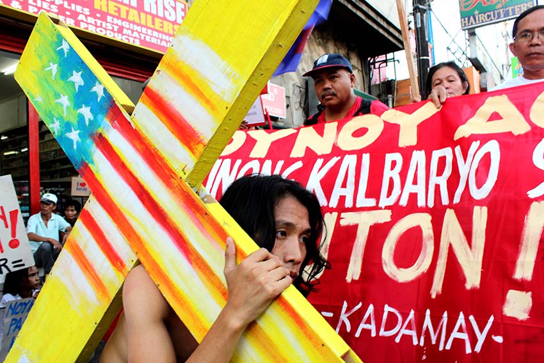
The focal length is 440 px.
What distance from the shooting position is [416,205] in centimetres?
202

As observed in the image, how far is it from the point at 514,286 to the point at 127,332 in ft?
4.73

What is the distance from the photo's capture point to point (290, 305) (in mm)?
804

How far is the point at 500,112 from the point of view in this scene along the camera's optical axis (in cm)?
201

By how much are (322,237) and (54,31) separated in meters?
1.50

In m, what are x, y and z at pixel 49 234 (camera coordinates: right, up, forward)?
(-2.34, -0.56, 4.63)

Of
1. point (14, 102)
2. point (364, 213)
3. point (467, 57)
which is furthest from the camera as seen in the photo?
point (467, 57)

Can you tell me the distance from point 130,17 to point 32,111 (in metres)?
1.56

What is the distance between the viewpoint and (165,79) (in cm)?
95

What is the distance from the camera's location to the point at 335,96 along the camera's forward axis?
3.07 m

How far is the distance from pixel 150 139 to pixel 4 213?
7.79ft

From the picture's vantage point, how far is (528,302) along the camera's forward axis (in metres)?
1.66

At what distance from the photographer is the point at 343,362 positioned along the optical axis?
75 cm

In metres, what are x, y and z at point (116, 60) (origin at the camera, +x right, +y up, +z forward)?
(-1.87, 1.46, 5.32)

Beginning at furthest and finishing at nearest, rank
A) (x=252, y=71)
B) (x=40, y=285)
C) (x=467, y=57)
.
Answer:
(x=467, y=57) > (x=40, y=285) > (x=252, y=71)

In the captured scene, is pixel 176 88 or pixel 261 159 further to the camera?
pixel 261 159

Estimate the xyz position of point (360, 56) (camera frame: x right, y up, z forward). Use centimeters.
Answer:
(225, 317, 1119)

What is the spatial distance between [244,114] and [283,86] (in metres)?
7.68

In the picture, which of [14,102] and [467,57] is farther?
[467,57]

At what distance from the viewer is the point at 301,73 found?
9.04 m

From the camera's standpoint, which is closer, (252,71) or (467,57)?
(252,71)

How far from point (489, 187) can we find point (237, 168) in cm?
145

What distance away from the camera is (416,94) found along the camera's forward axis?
3047mm
